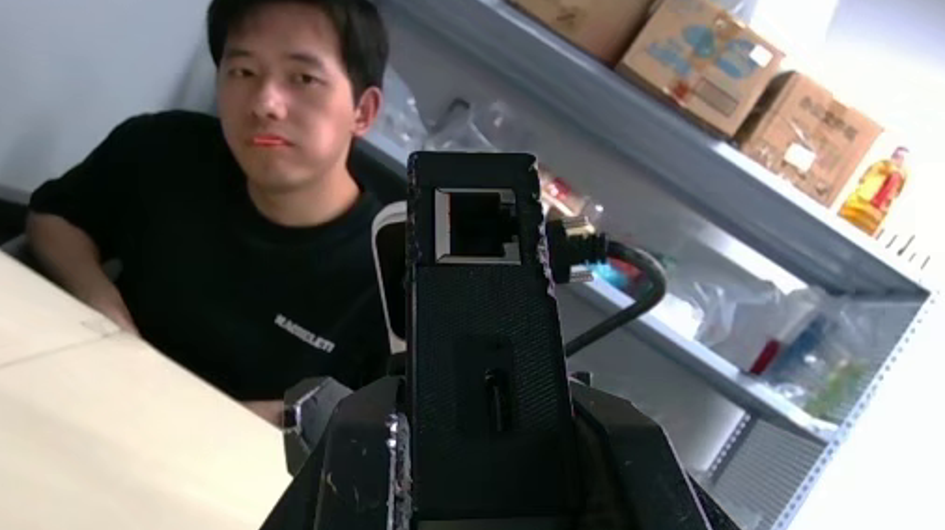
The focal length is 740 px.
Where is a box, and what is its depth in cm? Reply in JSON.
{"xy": [695, 53], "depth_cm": 139.2}
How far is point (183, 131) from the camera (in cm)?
91.4
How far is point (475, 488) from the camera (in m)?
0.087
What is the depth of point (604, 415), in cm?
8.6
